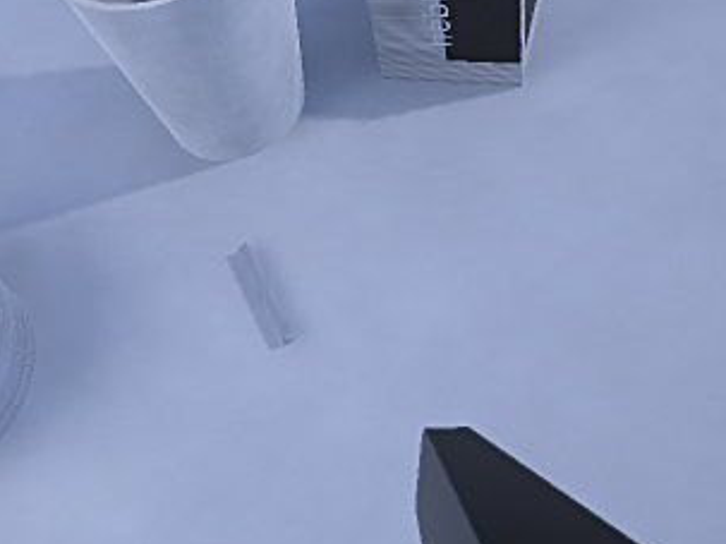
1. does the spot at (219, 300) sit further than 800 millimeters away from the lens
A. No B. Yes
A
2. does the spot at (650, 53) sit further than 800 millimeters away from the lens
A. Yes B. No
B
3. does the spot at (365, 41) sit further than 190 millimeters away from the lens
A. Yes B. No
A
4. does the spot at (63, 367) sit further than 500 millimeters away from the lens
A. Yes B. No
B
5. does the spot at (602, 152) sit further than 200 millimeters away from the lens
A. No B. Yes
B
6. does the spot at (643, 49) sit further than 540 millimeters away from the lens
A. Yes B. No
B
